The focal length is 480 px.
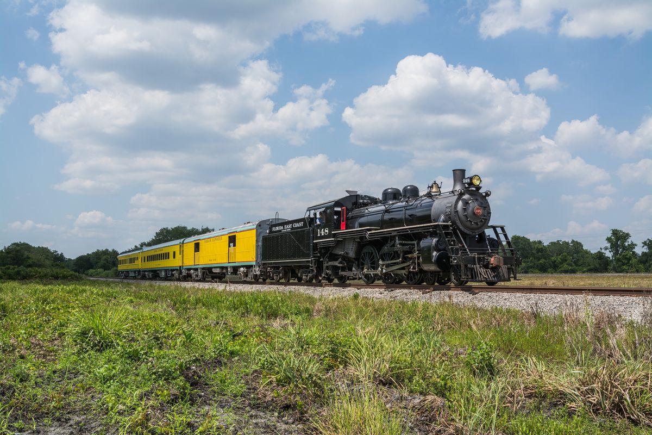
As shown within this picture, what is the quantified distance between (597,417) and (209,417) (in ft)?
12.6

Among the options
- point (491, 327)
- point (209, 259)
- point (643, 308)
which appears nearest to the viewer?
point (491, 327)

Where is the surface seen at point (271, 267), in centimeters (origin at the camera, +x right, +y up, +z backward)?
(-326, -300, -2877)

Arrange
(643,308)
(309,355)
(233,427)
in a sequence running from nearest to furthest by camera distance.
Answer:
(233,427)
(309,355)
(643,308)

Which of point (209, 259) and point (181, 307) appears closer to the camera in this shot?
point (181, 307)

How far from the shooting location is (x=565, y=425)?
14.6ft

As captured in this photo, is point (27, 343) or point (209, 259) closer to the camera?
point (27, 343)

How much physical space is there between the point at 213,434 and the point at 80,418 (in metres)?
1.39

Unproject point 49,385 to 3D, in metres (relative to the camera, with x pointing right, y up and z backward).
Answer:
(-3.03, -1.84, -5.26)

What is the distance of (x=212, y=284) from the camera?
2608 cm

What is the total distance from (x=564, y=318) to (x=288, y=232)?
1846 centimetres

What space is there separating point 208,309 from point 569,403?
8856mm

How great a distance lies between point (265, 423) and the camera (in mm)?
4621

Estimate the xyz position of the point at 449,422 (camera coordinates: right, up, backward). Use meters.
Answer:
(1.19, -1.97, -4.62)

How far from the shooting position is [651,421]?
4.74 meters

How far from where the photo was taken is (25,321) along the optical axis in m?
9.02

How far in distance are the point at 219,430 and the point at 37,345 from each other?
4.39 m

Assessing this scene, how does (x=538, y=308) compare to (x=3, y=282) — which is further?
(x=3, y=282)

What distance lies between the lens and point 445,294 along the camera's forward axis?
14.4 m

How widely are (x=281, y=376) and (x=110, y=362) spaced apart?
7.18 feet

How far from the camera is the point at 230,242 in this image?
33.4 metres

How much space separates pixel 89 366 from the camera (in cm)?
586

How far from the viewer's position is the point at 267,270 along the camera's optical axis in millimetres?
29156
